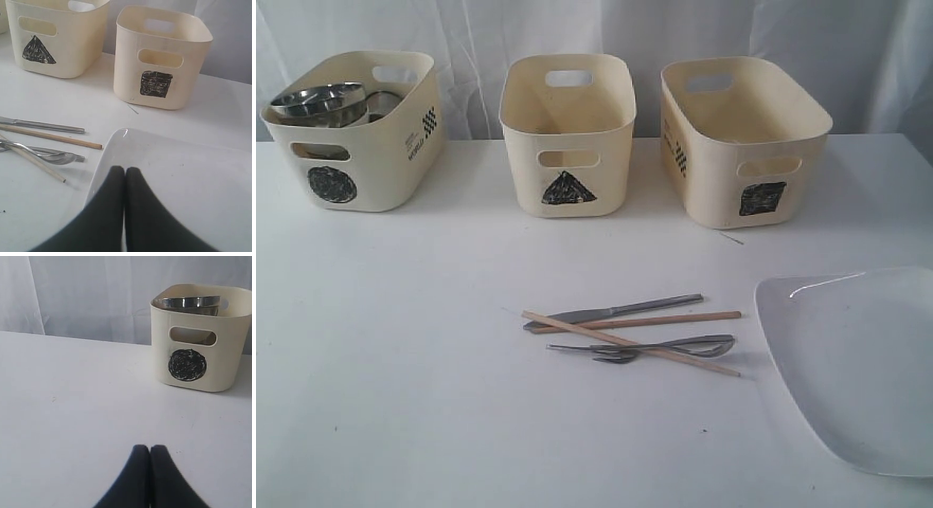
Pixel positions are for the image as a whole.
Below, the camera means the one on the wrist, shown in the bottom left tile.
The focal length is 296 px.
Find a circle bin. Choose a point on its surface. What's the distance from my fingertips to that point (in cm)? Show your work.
Where the fingertips would meet: pixel (149, 466), depth ≈ 12.0 cm
Circle bin: pixel (201, 340), depth ≈ 48.7 cm
Ahead = object depth − fingertip depth = 48.7 − 12.0 = 36.7 cm
Right of the fingertips ≈ 9.0 cm
Down from the fingertips ≈ -10.9 cm
Straight-line distance = √(ahead² + right² + down²) = √(36.7² + 9.0² + (-10.9)²) = 39.3 cm
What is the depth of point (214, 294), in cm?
66.8
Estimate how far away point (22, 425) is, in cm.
43.7
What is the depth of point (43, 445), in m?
0.398
